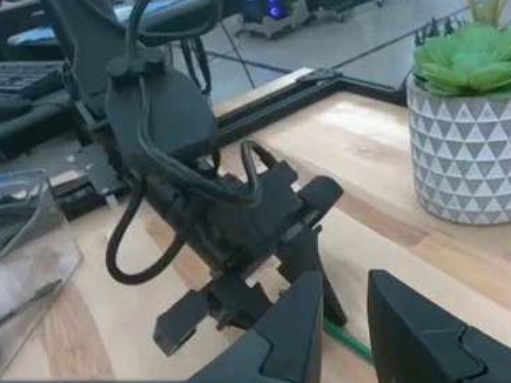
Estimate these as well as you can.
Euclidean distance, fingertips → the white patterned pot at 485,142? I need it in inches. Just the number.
11.8
